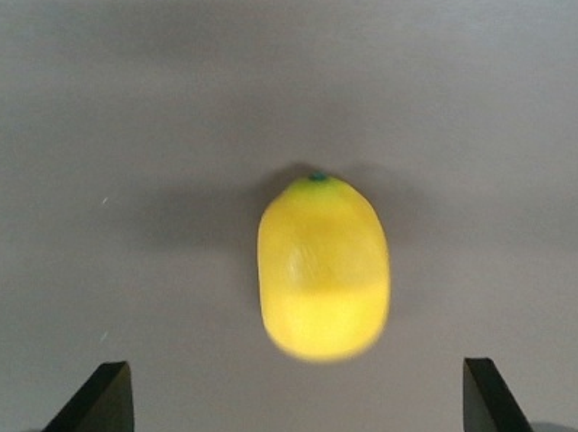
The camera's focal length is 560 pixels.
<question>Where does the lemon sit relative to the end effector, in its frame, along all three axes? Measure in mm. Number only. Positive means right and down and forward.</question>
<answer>7, -13, 72</answer>
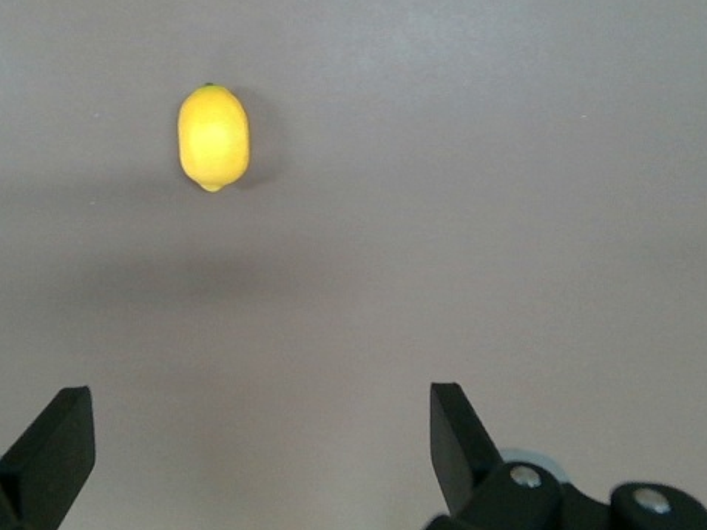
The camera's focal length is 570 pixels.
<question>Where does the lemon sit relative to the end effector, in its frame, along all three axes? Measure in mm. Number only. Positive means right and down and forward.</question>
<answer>-57, -77, 315</answer>
